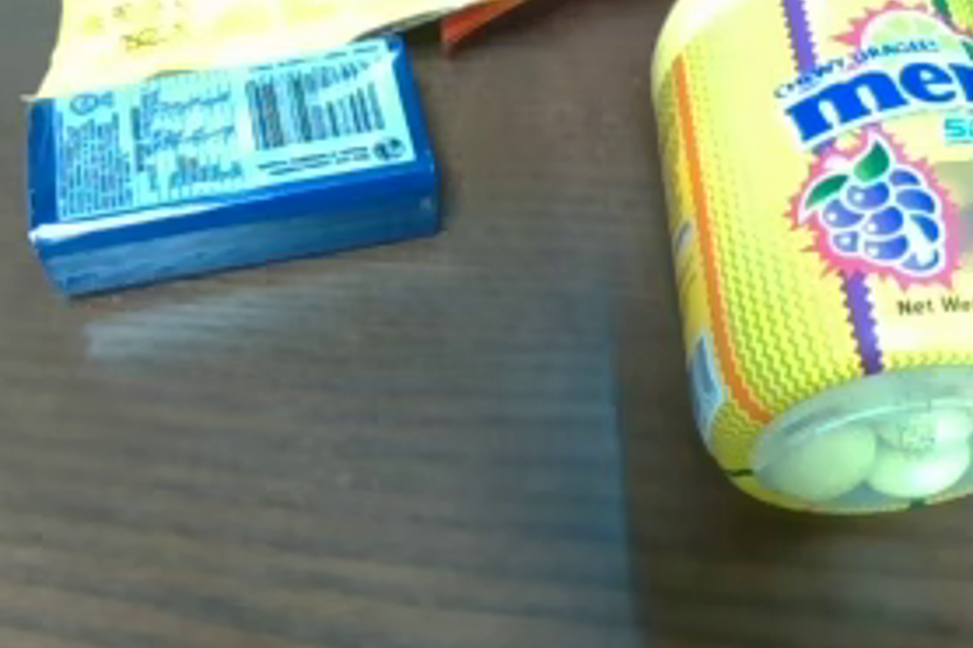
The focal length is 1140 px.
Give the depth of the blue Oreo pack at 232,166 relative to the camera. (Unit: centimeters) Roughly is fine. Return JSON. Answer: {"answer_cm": 21}
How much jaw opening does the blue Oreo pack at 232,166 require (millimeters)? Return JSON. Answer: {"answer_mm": 39}
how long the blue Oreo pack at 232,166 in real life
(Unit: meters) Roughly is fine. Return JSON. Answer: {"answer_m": 0.08}
